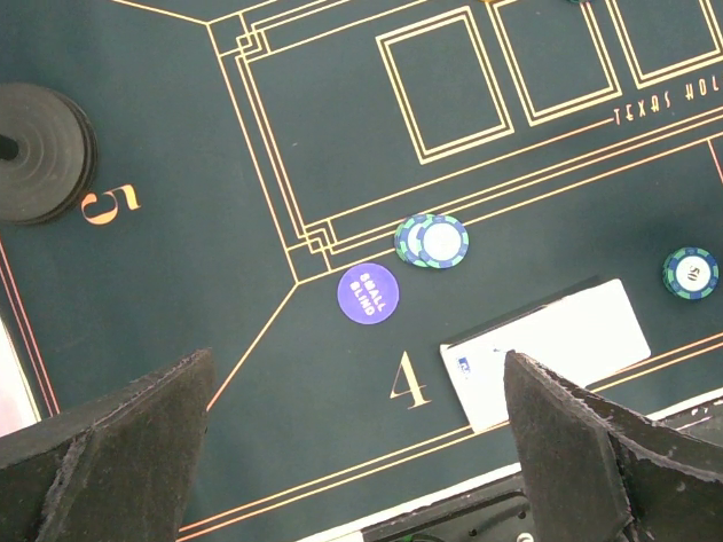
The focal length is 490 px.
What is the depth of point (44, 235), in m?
0.39
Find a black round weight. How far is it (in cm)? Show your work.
Pixel: (21, 189)
Edges: (5, 220), (38, 87)
Apparent size = sqrt((38 - 5)^2 + (220 - 87)^2) = 137 px
Real size ≈ 10.4 cm
Depth = focal length * real size / apparent size = 490 * 10.4 / 137 = 37.2 cm
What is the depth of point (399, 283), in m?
0.39
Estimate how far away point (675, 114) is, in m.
0.39
